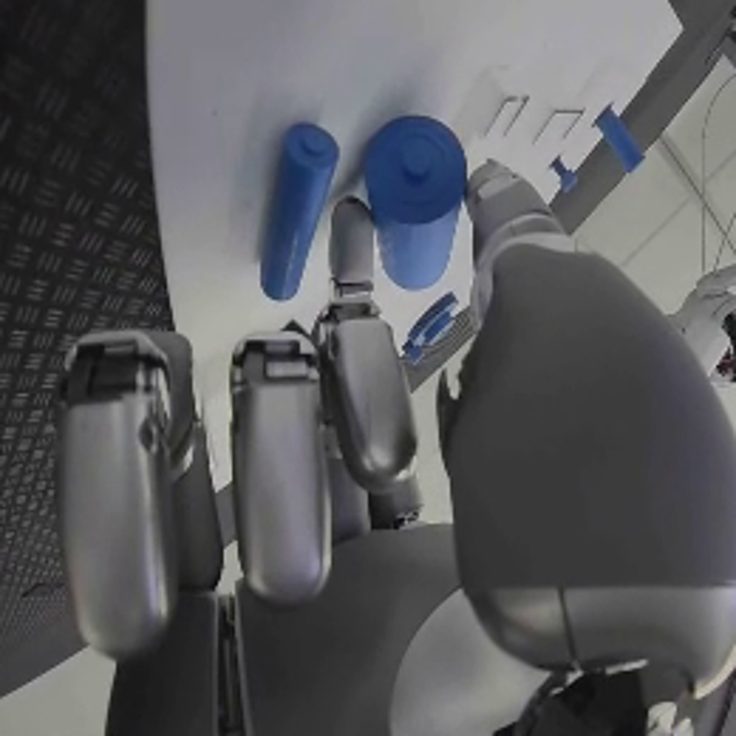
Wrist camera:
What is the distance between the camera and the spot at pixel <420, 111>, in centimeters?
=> 11.5cm.
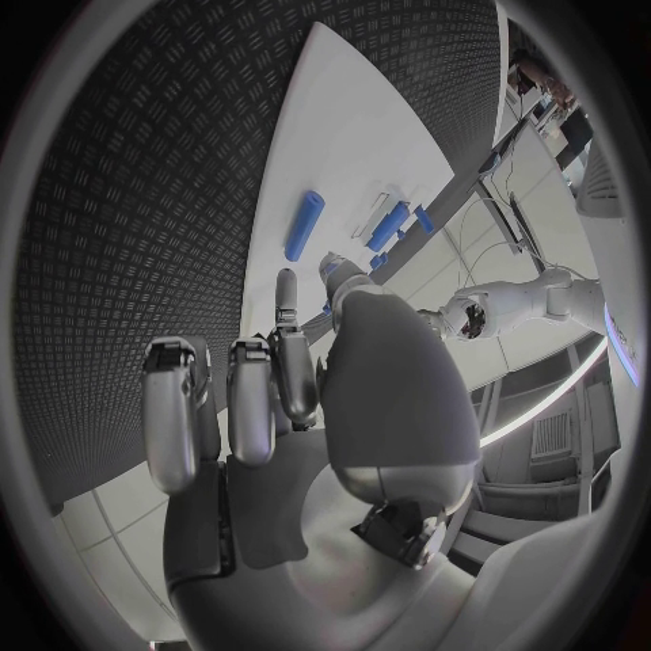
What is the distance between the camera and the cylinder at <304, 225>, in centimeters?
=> 12.2cm.
